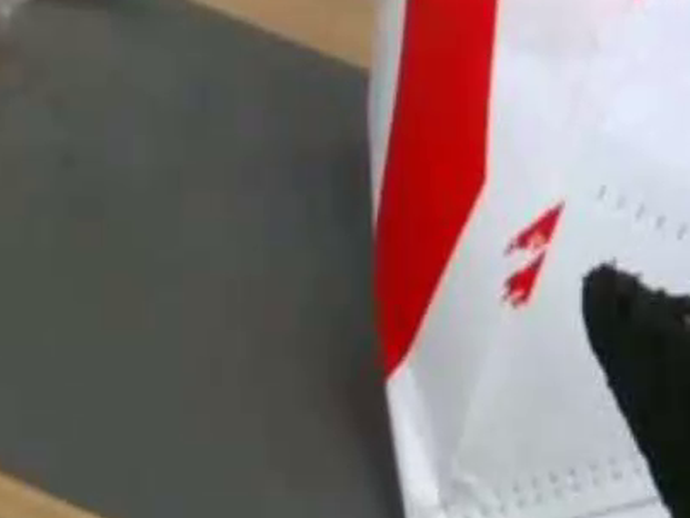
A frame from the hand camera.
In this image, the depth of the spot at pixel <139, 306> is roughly 30cm.
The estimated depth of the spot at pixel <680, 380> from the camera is 11cm.
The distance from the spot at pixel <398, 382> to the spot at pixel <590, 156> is 8cm.
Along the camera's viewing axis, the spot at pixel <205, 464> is 26cm out.
